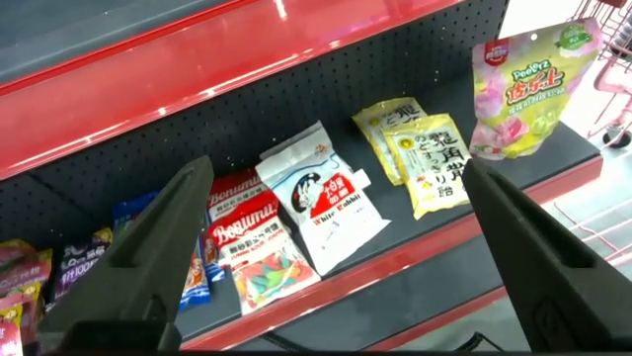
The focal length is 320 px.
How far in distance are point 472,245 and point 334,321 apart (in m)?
0.420

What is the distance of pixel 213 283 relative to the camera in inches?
20.28

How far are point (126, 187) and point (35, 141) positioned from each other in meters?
0.475

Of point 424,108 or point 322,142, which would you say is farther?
point 424,108

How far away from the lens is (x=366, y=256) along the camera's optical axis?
503mm

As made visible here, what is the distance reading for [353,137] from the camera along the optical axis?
641 millimetres

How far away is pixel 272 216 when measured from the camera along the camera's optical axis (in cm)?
51.8

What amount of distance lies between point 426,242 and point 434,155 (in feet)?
0.491

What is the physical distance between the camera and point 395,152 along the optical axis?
57.2 cm

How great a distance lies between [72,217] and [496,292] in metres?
0.962

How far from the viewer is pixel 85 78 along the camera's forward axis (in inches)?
6.28

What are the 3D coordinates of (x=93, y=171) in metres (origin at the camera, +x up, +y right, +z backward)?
(0.022, -0.376, -0.554)

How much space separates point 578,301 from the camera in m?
0.075

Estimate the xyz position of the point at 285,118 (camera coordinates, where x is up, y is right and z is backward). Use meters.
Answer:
(0.124, -0.055, -0.616)

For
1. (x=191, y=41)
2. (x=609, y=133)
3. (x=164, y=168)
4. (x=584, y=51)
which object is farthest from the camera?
(x=609, y=133)

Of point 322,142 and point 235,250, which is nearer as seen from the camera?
point 235,250

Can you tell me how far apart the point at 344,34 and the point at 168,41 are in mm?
92

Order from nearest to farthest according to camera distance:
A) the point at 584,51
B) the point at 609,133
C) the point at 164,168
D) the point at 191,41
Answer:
1. the point at 191,41
2. the point at 584,51
3. the point at 164,168
4. the point at 609,133

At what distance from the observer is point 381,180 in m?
0.575

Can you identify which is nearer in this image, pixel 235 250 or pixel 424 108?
pixel 235 250

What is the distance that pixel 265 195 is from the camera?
0.548 m

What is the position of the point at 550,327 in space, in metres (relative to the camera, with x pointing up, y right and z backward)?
(-0.037, 0.061, -0.085)

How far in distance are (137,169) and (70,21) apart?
43.5cm
